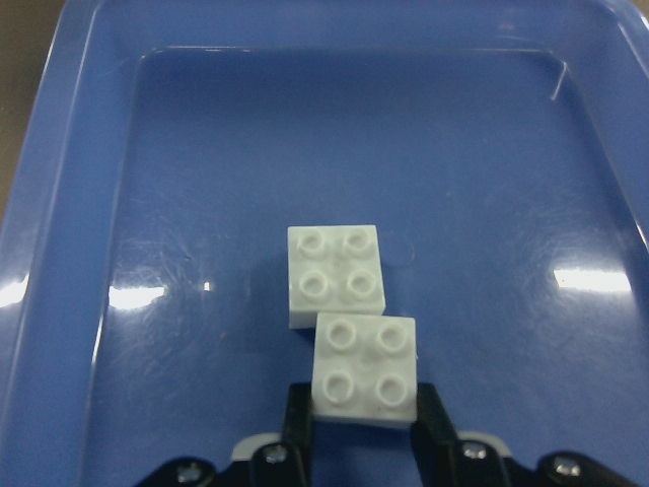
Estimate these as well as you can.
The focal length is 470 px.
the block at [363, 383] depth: 6 in
